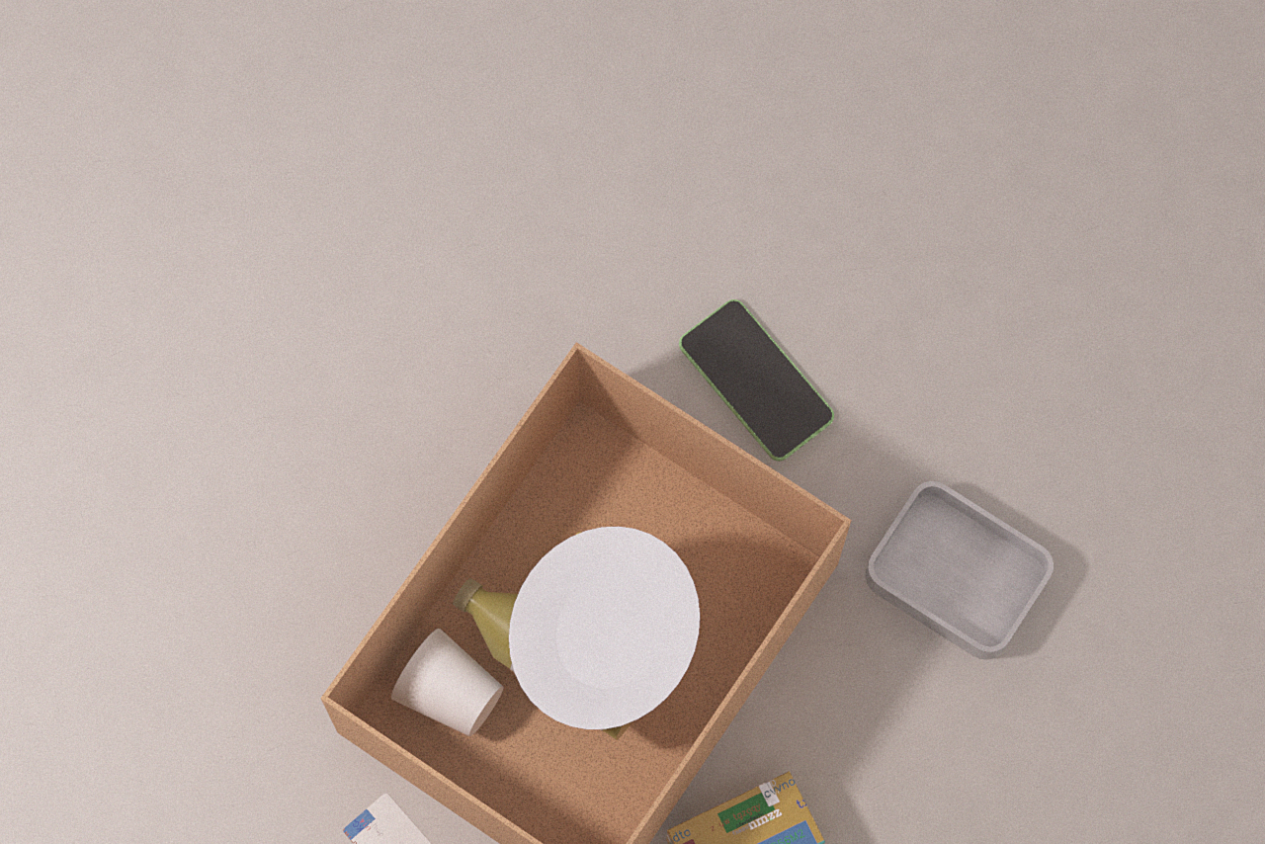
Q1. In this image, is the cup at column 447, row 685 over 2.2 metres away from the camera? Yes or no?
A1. yes

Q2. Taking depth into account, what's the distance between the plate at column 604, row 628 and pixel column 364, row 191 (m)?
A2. Straight line: 0.54 metres.

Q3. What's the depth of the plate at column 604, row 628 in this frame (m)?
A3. Looks like 2.68 metres.

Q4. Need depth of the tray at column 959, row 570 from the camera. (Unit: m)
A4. Approximately 2.82 metres.

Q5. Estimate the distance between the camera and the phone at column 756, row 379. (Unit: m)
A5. That's 2.87 metres.

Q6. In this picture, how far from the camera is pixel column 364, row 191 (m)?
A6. Close to 2.93 metres.

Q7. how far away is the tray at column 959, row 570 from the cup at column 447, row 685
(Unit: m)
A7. About 0.50 metres.

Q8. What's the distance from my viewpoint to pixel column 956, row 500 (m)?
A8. 2.82 metres from the camera.

